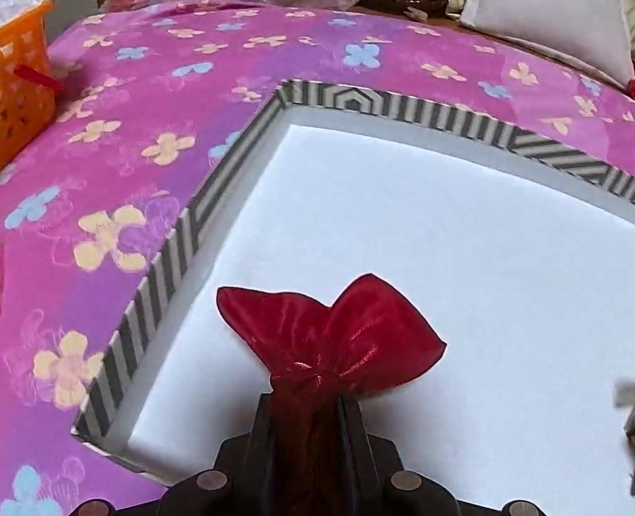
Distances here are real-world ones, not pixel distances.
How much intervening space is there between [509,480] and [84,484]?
0.167 m

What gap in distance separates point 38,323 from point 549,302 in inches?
10.12

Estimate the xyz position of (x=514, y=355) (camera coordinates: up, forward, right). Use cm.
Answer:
(-4.0, 15.2, 8.7)

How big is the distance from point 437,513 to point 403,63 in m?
0.389

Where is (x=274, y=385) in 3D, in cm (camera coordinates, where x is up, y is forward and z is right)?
(-3.8, 11.0, -1.3)

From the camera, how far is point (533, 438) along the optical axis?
0.418 feet

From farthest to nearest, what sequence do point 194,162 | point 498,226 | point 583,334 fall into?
point 194,162 → point 498,226 → point 583,334

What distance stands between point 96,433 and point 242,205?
132 millimetres

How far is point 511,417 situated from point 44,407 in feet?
0.657

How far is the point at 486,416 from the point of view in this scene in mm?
134

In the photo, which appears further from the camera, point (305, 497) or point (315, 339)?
point (315, 339)

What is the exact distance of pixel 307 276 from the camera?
17.4 cm

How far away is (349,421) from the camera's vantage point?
9.2 cm

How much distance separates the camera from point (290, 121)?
24.2cm

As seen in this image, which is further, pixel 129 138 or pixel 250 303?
pixel 129 138

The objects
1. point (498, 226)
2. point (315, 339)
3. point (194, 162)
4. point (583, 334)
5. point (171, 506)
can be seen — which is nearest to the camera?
point (171, 506)

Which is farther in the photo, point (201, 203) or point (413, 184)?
point (413, 184)

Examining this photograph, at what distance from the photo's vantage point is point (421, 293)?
6.69 inches

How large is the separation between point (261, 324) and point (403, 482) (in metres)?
0.073

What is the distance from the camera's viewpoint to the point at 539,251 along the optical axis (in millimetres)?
190

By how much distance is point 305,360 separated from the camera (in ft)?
0.388

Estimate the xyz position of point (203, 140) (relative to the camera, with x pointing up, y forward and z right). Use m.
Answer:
(0.082, 0.252, -0.077)

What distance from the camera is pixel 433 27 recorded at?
0.477 m
